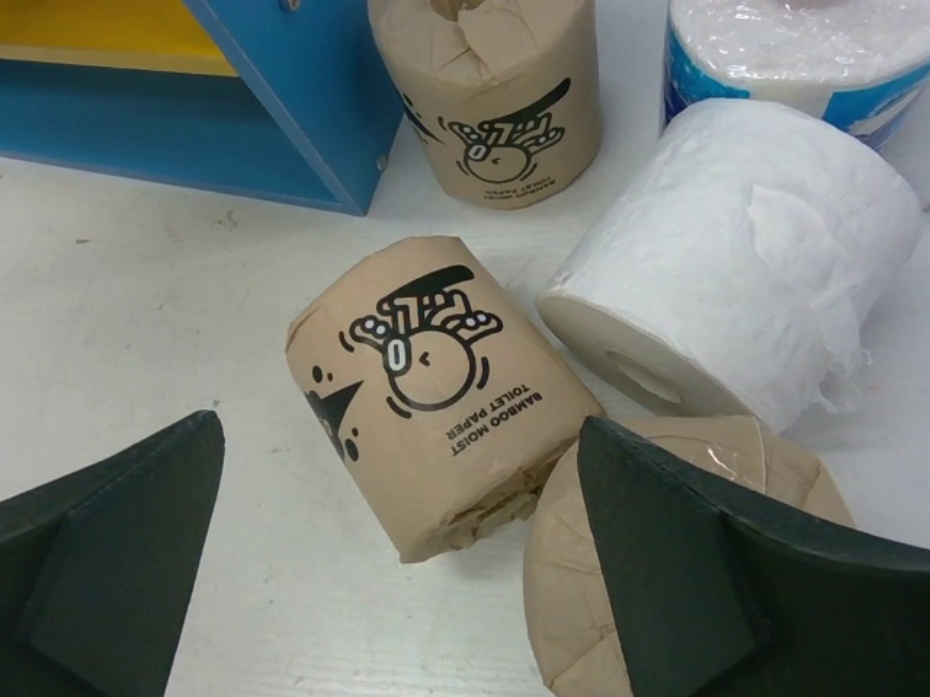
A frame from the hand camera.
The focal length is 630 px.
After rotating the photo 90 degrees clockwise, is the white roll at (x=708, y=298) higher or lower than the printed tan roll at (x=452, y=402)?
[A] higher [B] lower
B
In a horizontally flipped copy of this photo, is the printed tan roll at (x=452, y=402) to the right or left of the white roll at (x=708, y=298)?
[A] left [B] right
B
